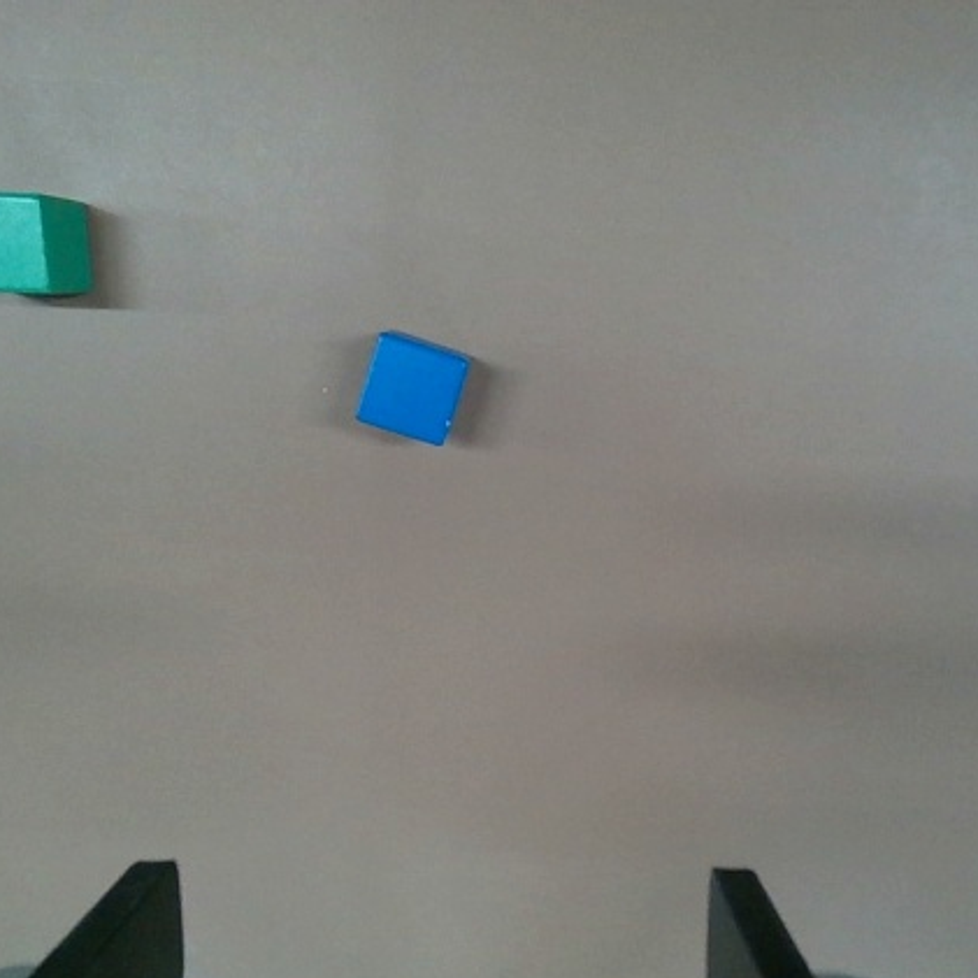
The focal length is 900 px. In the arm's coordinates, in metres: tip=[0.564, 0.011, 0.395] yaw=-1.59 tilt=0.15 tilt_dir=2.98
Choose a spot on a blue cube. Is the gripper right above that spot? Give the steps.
Blue cube: pixel (412, 384)
Going straight down, the gripper lands at: (504, 491)
Error right in the image: about -0.048 m
Error up in the image: about 0.067 m
Image right, in the arm's axes = (cos(yaw), sin(yaw)) = (cos(-1.59), sin(-1.59)) = (-0.019, -1.000)
Image up, in the arm's axes = (-sin(yaw), cos(yaw)) = (1.000, -0.019)
Move = error right * image right + error up * image up = -0.048 * (-0.019, -1.000) + 0.067 * (1.000, -0.019) = (0.068, 0.047) m
New position = tip + move = (0.564, 0.011) + (0.068, 0.047) = (0.632, 0.058) m
Length of the move = sqrt(0.068^2 + 0.047^2) = 0.083 m
Lined up (within 0.02 m)? 0.083 >= 0.02, so no
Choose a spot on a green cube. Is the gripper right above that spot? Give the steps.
Green cube: pixel (15, 242)
Going straight down, the gripper lands at: (504, 491)
Error right in the image: about -0.250 m
Error up in the image: about 0.142 m
Image right, in the arm's axes = (cos(yaw), sin(yaw)) = (cos(-1.59), sin(-1.59)) = (-0.019, -1.000)
Image up, in the arm's axes = (-sin(yaw), cos(yaw)) = (1.000, -0.019)
Move = error right * image right + error up * image up = -0.250 * (-0.019, -1.000) + 0.142 * (1.000, -0.019) = (0.147, 0.247) m
New position = tip + move = (0.564, 0.011) + (0.147, 0.247) = (0.711, 0.258) m
Length of the move = sqrt(0.147^2 + 0.247^2) = 0.287 m
Lined up (within 0.02 m)? 0.287 >= 0.02, so no
